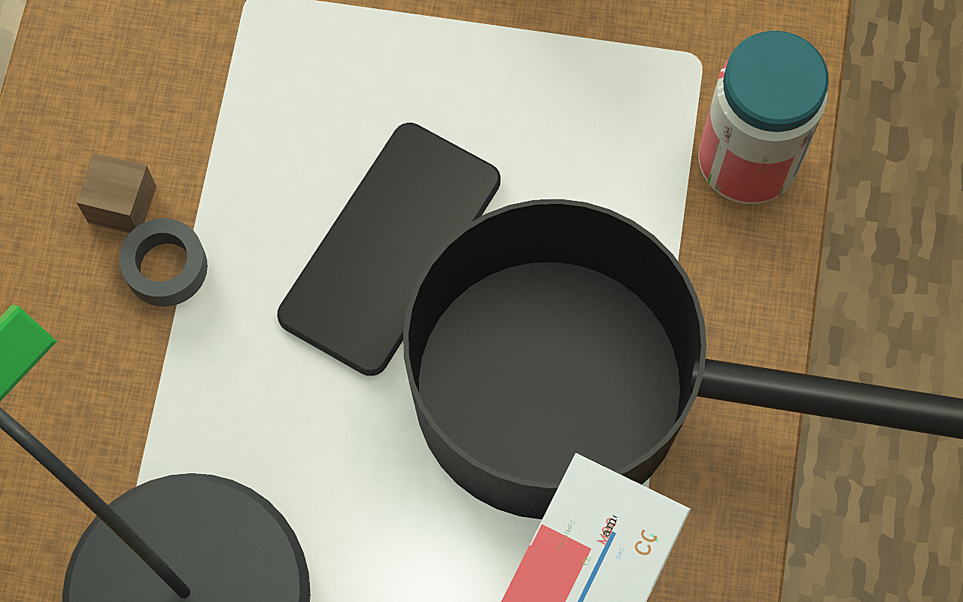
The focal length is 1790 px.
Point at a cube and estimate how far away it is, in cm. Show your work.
Pixel: (116, 193)
Endpoints: (83, 185), (150, 202)
Apparent size = √((150 − 83)² + (202 − 185)²) = 69 px
True size ≈ 4.3 cm
Depth = focal length × true size / apparent size = 1790 × 4.3 / 69 = 111.6 cm
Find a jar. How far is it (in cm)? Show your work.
Pixel: (763, 117)
Endpoints: (712, 98), (813, 136)
Apparent size = √((813 − 712)² + (136 − 98)²) = 108 px
True size ≈ 6.2 cm
Depth = focal length × true size / apparent size = 1790 × 6.2 / 108 = 102.8 cm
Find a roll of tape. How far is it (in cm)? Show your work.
Pixel: (151, 239)
Endpoints: (143, 222), (183, 301)
Apparent size = √((183 − 143)² + (301 − 222)²) = 89 px
True size ≈ 5.5 cm
Depth = focal length × true size / apparent size = 1790 × 5.5 / 89 = 110.6 cm
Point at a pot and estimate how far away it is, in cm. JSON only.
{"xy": [587, 356], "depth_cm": 109.6}
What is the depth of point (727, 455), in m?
1.081
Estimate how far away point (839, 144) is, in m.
2.020
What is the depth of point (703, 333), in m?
1.005
